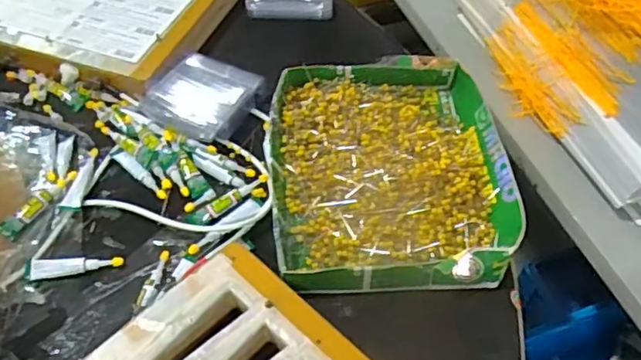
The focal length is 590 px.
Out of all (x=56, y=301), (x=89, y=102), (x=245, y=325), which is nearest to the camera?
(x=245, y=325)

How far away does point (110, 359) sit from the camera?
0.436 metres

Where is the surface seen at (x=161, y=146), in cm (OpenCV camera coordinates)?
(-16.3, -3.5, 60.7)

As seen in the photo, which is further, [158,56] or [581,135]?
[158,56]

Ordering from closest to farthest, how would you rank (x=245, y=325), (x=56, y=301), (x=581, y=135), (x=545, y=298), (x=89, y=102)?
(x=245, y=325)
(x=56, y=301)
(x=581, y=135)
(x=89, y=102)
(x=545, y=298)

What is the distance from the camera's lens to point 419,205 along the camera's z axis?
54.4 cm

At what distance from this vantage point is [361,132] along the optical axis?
60.1 cm

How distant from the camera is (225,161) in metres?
0.603

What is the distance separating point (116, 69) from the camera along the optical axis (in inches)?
25.95

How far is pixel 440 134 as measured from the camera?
598 millimetres

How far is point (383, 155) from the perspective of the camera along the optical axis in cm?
57.7

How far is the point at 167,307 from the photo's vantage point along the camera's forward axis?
463 millimetres

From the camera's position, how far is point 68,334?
49.4cm

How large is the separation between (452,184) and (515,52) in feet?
0.644

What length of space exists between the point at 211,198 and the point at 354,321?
189 mm

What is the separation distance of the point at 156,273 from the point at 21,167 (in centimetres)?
21.6

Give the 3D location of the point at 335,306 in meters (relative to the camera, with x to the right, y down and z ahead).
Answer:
(0.013, 0.107, 0.500)

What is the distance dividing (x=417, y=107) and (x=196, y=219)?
260 millimetres

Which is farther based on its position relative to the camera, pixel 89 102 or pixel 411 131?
pixel 89 102

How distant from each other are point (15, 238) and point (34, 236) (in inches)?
0.64

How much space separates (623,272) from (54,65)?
0.648m

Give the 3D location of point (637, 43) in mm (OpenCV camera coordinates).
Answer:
(284, -122, 527)

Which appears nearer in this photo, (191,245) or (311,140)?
(191,245)
